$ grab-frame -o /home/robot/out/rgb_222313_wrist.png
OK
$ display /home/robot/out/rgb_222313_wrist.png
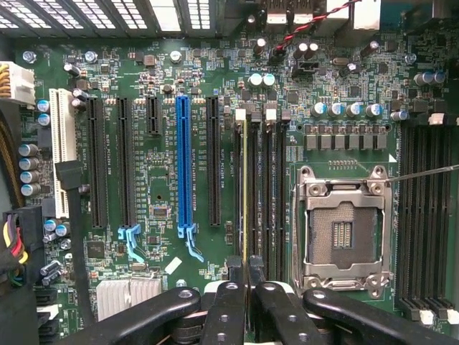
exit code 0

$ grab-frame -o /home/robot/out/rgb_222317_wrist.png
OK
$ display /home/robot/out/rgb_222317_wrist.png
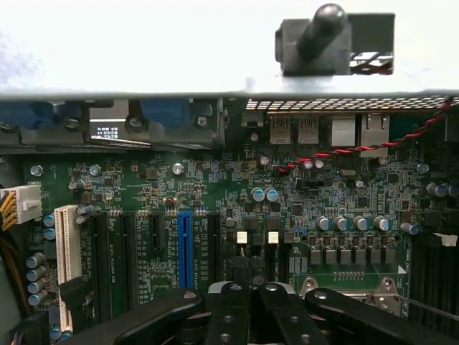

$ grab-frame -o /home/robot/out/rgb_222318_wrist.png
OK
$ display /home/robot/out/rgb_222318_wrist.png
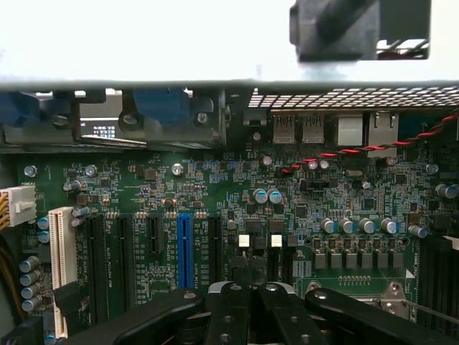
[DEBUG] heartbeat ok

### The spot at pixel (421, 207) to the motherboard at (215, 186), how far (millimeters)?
about 141 mm

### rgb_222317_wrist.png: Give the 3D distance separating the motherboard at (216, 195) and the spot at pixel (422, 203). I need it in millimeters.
about 147 mm

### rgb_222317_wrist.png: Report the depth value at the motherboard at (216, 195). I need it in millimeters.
about 200 mm

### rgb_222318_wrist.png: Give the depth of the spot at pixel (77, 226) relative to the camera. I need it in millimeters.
about 193 mm

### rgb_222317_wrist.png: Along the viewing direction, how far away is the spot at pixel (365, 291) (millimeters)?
about 203 mm

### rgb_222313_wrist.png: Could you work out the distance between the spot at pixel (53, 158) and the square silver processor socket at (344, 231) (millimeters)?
about 220 mm

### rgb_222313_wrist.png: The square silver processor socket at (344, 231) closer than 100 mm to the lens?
no

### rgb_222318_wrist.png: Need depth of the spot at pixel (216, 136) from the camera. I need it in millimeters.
about 82 mm

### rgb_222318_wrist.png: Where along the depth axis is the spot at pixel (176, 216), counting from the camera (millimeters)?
about 193 mm

